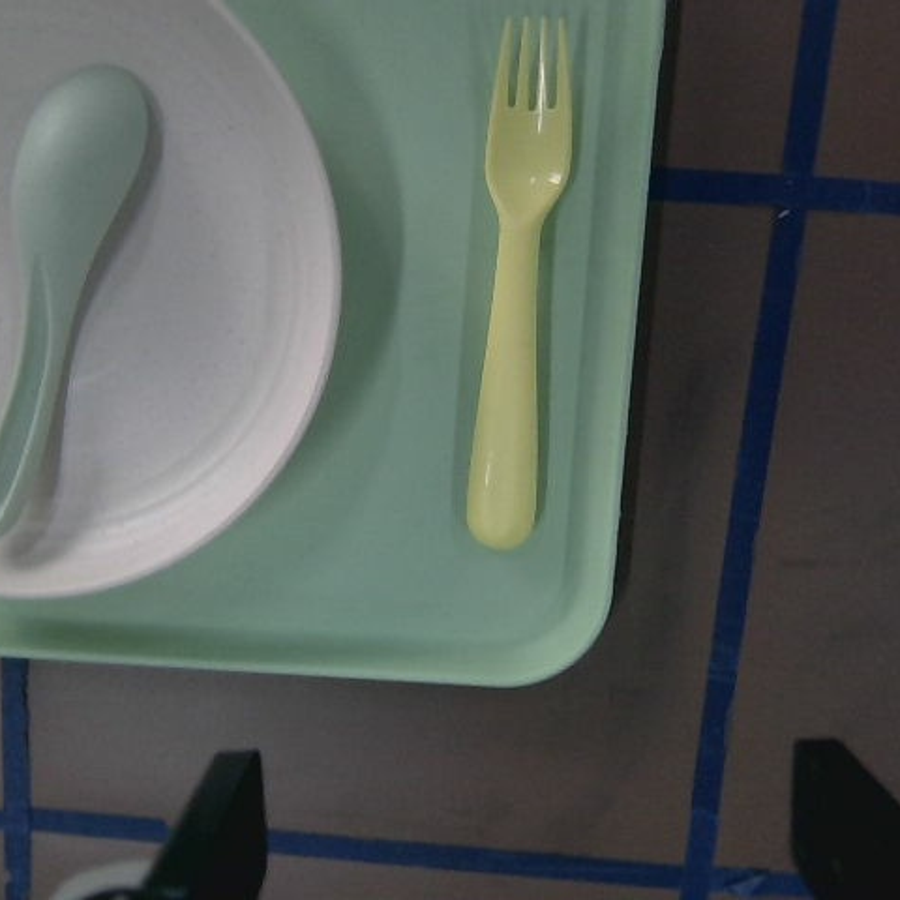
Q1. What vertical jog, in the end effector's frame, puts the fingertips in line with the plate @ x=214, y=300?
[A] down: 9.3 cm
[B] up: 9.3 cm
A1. [B] up: 9.3 cm

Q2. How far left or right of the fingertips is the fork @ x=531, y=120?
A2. Right: 0.9 cm.

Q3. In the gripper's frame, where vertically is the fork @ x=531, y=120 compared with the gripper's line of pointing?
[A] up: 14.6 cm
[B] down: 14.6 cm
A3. [A] up: 14.6 cm

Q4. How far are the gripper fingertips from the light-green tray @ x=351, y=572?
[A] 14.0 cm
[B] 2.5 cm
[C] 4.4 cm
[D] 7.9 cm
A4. [A] 14.0 cm

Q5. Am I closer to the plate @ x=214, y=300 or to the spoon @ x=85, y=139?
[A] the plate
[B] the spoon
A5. [A] the plate

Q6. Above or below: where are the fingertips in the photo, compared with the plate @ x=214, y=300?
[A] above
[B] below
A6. [B] below

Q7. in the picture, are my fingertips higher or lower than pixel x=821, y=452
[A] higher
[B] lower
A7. [B] lower

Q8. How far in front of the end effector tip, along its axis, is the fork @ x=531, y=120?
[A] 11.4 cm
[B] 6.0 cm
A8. [A] 11.4 cm

